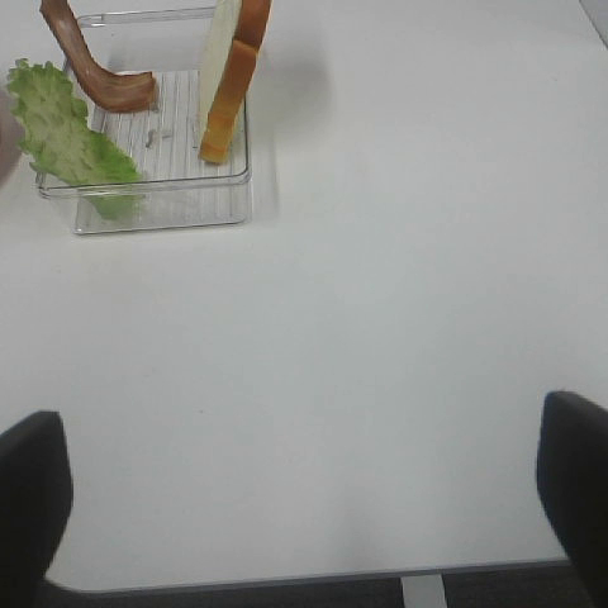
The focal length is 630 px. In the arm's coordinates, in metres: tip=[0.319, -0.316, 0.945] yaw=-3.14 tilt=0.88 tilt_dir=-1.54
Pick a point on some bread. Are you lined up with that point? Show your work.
Bread: at (238, 19)
Going straight down, the gripper lands at: (296, 562)
Gap right in the picture: about -0.032 m
Gap up in the picture: about 0.285 m
Picture right, in the arm's axes = (cos(yaw), sin(yaw)) = (cos(-3.14), sin(-3.14)) = (-1.000, -0.002)
Picture up, in the arm's axes = (-sin(yaw), cos(yaw)) = (0.002, -1.000)
Move = gap right * picture right + gap up * picture up = -0.032 * (-1.000, -0.002) + 0.285 * (0.002, -1.000) = (0.033, -0.285) m
Goal = tip + move = (0.319, -0.316) + (0.033, -0.285) = (0.352, -0.601) m
Distance to move = sqrt(0.033^2 + (-0.285)^2) = 0.287 m
Lined up (within 0.02 m)? 0.287 >= 0.02, so no
